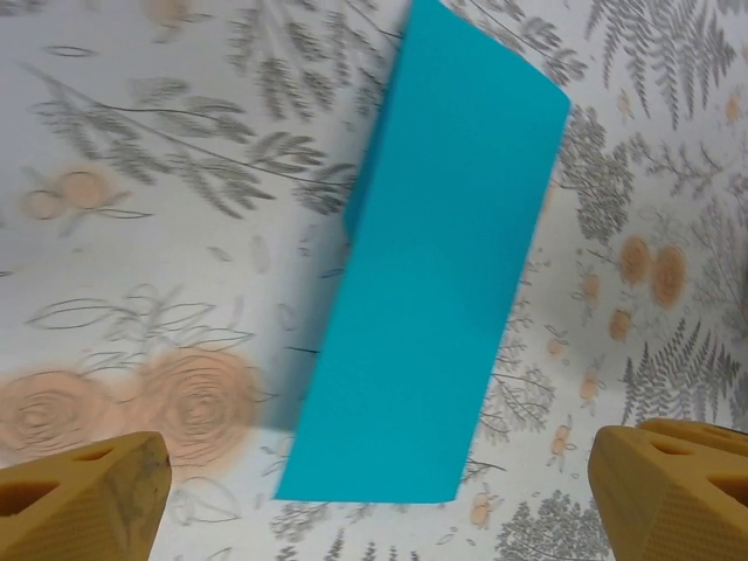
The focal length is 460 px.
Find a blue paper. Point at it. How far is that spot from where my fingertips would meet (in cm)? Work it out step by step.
Where the fingertips would meet: pixel (378, 452), depth ≈ 9.3 cm
Blue paper: pixel (471, 127), depth ≈ 19.3 cm
Forward = object depth − fingertip depth = 19.3 − 9.3 = 10.0 cm
Right of the fingertips ≈ 4.1 cm
Down from the fingertips ≈ -9.9 cm
Straight-line distance = √(forward² + right² + down²) = √(10.0² + 4.1² + (-9.9)²) = 14.7 cm
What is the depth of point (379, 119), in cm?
17.9
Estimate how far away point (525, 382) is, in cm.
23.6
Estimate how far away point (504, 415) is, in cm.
23.1
